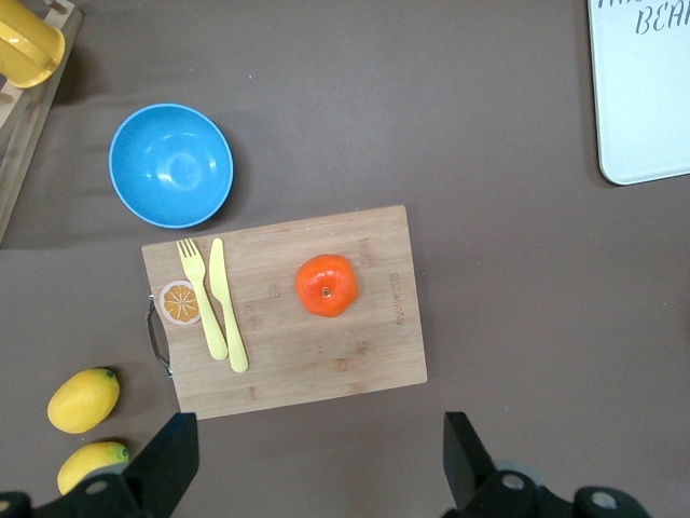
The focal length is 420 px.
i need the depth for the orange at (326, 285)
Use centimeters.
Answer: 46.9 cm
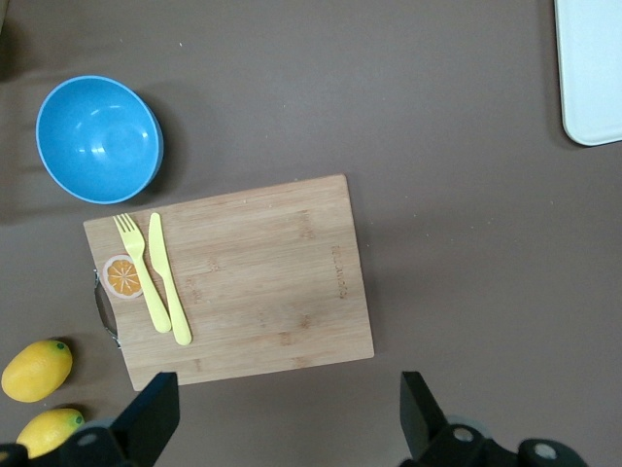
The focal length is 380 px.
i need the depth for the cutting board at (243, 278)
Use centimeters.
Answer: 46.8 cm
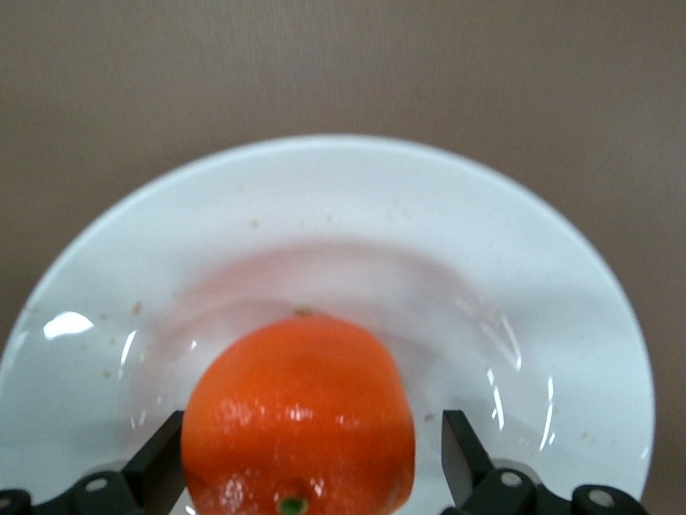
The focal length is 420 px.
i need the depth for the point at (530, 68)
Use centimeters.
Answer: 14.6 cm
